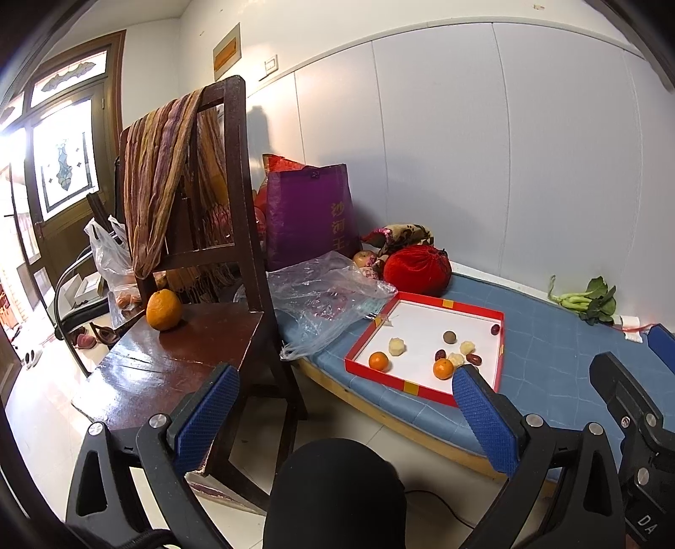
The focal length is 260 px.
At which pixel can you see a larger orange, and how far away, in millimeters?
(163,309), 426 millimeters

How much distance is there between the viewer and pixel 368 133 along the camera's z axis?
0.715m

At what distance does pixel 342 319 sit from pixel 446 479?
508 mm

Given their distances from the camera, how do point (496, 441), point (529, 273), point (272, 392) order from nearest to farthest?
point (496, 441) → point (529, 273) → point (272, 392)

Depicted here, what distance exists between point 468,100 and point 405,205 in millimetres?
386

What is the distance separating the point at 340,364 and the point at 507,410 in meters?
0.409

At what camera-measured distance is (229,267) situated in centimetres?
70.5

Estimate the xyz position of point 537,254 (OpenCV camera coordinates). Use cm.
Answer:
(51.0, -9.1, 53.8)

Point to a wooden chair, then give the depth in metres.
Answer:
[236,220], 0.429 metres

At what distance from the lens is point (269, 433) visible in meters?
0.651

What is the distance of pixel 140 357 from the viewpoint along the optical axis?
0.381 metres

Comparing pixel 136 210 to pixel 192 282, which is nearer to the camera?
pixel 136 210

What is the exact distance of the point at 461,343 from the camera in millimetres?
438

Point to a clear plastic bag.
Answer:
[325,296]

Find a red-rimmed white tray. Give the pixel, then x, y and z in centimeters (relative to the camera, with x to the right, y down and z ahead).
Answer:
(414, 387), at (10.7, 14.8, 36.4)

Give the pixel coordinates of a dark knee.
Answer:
(333,494)

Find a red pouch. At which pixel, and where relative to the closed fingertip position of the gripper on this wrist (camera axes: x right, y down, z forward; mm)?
[416,264], offset (175, -95, 474)

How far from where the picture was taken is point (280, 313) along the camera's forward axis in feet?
1.868

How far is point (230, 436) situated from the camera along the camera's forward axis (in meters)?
0.302

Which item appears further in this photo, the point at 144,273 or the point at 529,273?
the point at 529,273

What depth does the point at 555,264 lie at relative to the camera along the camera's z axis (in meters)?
0.507

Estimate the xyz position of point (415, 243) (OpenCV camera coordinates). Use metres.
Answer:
(0.199, -0.128, 0.693)

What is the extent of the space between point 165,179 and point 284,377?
20.81 inches
